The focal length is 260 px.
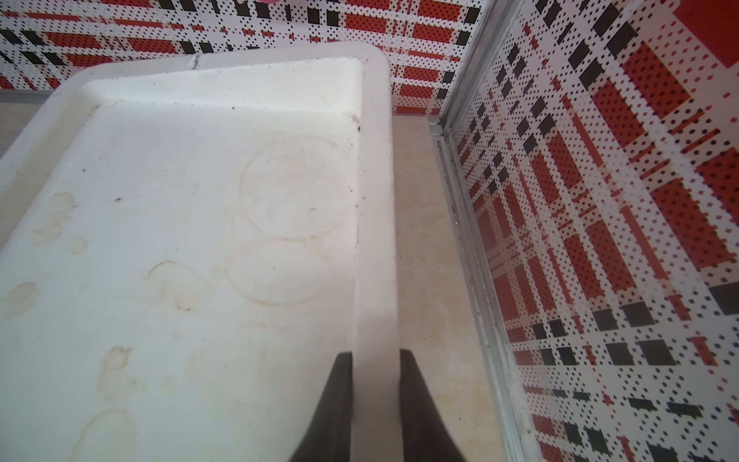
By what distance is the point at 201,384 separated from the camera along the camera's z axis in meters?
0.105

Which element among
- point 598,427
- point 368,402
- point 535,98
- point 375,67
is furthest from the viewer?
point 535,98

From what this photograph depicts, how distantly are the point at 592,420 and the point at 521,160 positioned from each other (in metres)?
0.320

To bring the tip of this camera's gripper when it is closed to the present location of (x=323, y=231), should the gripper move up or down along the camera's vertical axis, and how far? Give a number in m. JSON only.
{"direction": "up", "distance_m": 0.049}

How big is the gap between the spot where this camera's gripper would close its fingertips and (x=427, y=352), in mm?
310

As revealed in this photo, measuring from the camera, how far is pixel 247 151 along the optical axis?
0.152 metres

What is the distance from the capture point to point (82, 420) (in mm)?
101

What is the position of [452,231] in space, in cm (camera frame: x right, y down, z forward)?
(14.9, 0.5, 46.1)

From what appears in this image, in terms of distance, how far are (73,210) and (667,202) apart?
42.9 centimetres

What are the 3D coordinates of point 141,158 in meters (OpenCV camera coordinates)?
(-0.132, -0.038, 0.151)

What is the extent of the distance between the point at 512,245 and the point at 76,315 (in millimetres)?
478

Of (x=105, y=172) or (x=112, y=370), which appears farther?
(x=105, y=172)

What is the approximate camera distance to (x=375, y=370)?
3.27 inches

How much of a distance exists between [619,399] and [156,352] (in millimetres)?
403

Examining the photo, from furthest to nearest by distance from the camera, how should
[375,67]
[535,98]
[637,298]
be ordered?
1. [535,98]
2. [637,298]
3. [375,67]

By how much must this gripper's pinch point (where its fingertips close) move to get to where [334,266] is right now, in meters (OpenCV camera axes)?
(-0.017, -0.034, 0.029)

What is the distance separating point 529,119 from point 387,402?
42.6cm

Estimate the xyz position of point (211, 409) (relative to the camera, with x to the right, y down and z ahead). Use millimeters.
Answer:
(-62, 67, 102)

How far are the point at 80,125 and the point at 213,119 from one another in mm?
84

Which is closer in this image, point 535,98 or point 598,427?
point 598,427

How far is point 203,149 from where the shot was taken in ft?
0.501

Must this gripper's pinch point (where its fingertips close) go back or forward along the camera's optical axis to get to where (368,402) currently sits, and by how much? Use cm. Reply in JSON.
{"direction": "back", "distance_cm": 1.7}

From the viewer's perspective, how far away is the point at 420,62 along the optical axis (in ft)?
1.622

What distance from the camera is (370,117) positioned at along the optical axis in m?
0.127

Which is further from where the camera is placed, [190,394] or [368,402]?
[190,394]

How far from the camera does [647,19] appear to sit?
0.234 m

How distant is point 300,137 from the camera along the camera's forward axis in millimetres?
156
